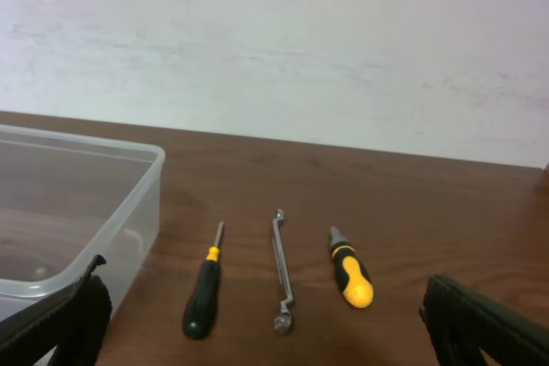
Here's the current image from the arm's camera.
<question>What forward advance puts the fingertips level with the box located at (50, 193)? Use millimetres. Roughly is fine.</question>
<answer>The gripper's remaining advance to be level with the box located at (50, 193) is 246 mm.</answer>
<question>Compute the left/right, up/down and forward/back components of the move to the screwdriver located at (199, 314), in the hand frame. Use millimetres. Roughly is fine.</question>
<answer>The fingertips will meet the screwdriver located at (199, 314) after a gripper-frame move of 53 mm left, 139 mm down and 127 mm forward.</answer>
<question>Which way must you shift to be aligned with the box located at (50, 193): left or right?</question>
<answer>The side of the gripper that the box located at (50, 193) is on is the left.</answer>
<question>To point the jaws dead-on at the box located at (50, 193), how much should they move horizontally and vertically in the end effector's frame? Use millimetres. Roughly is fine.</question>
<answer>The in-plane displacement from the gripper axis to the box located at (50, 193) amounts to 234 mm left and 89 mm down.</answer>
